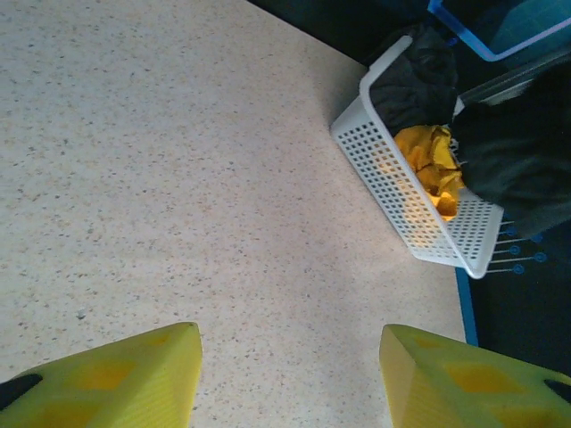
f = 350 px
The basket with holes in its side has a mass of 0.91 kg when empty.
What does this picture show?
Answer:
A gripper's two yellow fingers are over a pale speckled surface, with a white perforated basket holding dark and orange-yellow items near the upper right.
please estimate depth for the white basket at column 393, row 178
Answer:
490 millimeters
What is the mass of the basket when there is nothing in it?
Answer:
The empty basket has a mass of 0.91 kg.
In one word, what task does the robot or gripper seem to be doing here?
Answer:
Tidying
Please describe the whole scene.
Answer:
A pale surface with small dark and brownish specks fills most of the view, and two yellow gripper fingers reach in from the bottom corners. Towards the upper right is a white basket with holes in its side, holding crumpled black and orange-yellow material. Dark areas with some blue edges and a row of hook-like pieces lie beyond it.
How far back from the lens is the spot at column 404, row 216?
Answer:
532 millimeters
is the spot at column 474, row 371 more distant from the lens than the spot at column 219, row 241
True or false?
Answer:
False
